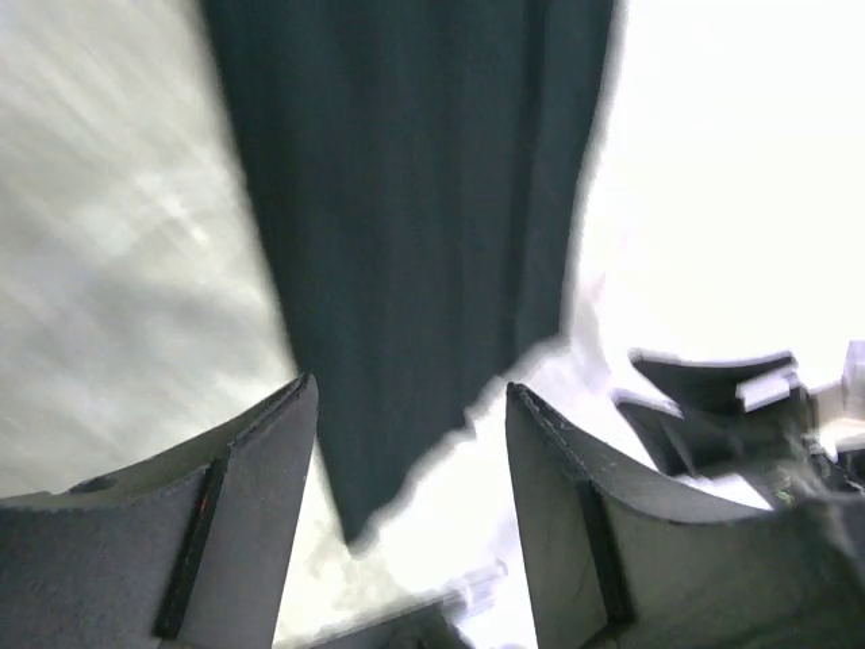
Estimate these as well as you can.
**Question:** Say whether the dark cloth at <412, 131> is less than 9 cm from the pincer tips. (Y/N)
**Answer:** N.

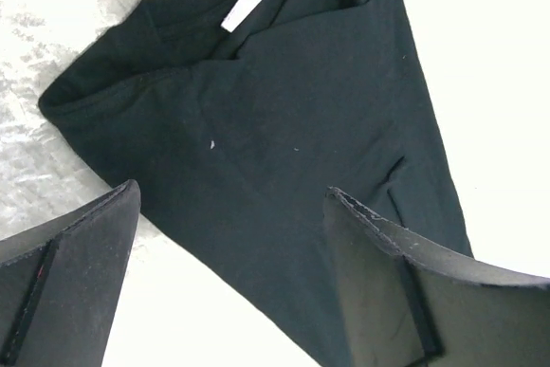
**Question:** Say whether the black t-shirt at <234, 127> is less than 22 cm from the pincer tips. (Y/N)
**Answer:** Y.

